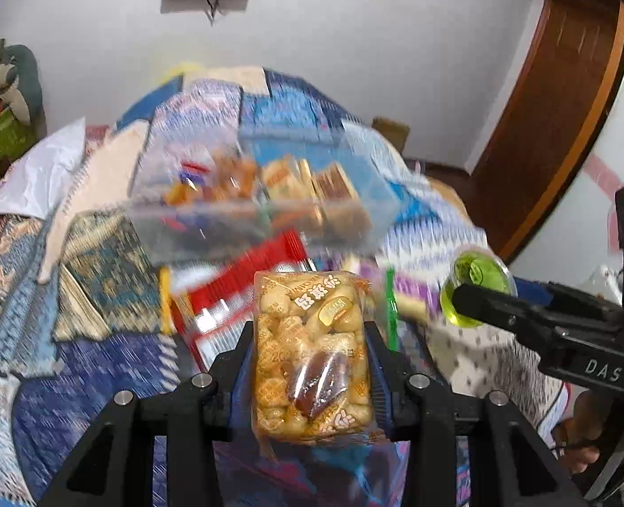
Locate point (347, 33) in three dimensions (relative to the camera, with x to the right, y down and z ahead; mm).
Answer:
(185, -1157, 1085)

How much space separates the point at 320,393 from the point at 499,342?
0.843 feet

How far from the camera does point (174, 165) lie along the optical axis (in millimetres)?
358

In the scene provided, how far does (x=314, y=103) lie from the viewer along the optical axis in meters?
0.589

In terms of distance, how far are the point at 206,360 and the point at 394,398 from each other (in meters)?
0.133

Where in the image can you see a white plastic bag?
[44,175]

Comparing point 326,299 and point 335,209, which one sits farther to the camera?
point 335,209

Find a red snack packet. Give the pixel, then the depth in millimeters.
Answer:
(245, 287), 184 millimeters

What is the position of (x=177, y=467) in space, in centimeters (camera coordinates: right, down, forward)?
(-3.1, 4.9, 4.3)

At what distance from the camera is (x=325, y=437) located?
8.3 cm

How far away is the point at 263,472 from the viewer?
13.6cm

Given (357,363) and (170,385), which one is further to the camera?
(170,385)

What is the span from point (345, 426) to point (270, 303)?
0.196 feet

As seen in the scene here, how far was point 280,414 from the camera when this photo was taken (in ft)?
0.282

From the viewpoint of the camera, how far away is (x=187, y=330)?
0.571ft

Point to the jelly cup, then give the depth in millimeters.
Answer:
(488, 269), 160 millimeters

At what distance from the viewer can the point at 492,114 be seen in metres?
1.625

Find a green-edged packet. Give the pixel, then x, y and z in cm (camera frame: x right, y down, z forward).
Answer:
[391, 309], at (6.8, 4.8, 22.6)

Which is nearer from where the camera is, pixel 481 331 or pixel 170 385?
pixel 170 385

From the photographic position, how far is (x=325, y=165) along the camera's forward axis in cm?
41.5

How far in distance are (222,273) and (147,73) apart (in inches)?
56.08

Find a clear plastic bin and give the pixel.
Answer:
(262, 206)
